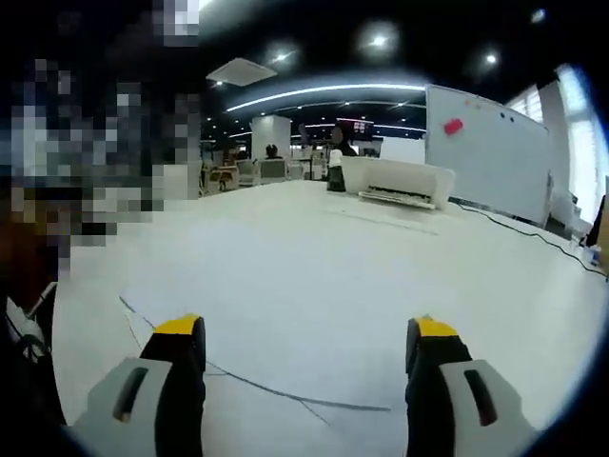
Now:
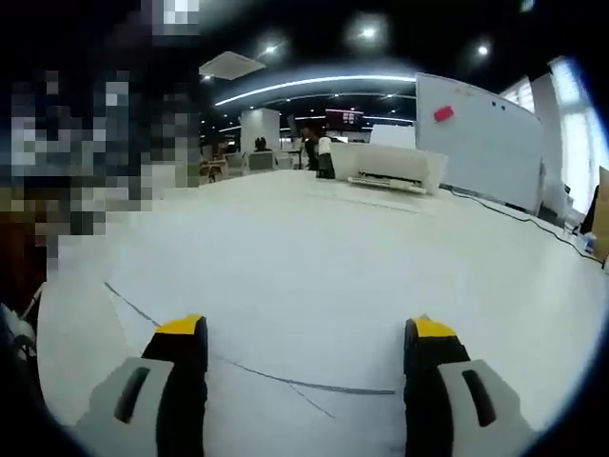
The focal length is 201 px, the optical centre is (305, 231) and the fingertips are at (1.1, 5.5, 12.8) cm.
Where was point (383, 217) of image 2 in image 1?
[390, 233]
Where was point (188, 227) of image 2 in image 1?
[198, 240]
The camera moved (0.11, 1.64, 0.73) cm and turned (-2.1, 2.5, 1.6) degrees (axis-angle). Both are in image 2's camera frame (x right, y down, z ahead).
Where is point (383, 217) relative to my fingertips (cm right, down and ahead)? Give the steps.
Match in image 1: (390, 233)
Lens distortion: small
Without the rotation = (390, 233) rotated by (2.1, -2.5, -1.6) degrees = (380, 223)
Parallax in y = 223 - 217 = 6 px, too small to triangulate
Depth ~ 33.8 cm
Right of the camera ~ 13.7 cm
Down from the camera ~ -2.5 cm
Offset = (right, down, depth) - fingertips = (13.7, -2.5, 33.8) - (1.1, 5.5, 12.8) = (12.6, -8.0, 21.0) cm
Between the fingers? no
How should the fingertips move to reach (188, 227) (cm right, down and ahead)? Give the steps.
Match in image 1: (198, 240)
Lens distortion: too large to triangulate
Depth ~ 28.0 cm
Right of the camera ~ -18.5 cm
Down from the camera ~ -0.7 cm
Offset = (right, down, depth) - fingertips = (-18.5, -0.7, 28.0) - (1.1, 5.5, 12.8) = (-19.6, -6.2, 15.2) cm
Between the fingers? no
